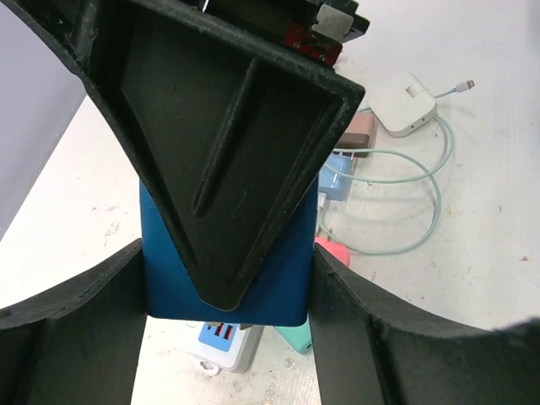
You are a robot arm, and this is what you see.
### Give me the range from the camera to the spot at pixel (13, 294). No need to be exact.
approx. 47cm

### Give me the range from the camera to the spot at pixel (164, 359). No need to be exact.
approx. 37cm

### Give me the range from the camera to the spot at pixel (242, 167). No need to be exact.
approx. 10cm

### Give me the range from the camera to the spot at pixel (407, 159). No need to be exact.
approx. 41cm

### Give me the range from the camera to the spot at pixel (412, 159). No need to be exact.
approx. 40cm

### Give me the range from the camera to the spot at pixel (251, 83). No need to be exact.
approx. 9cm

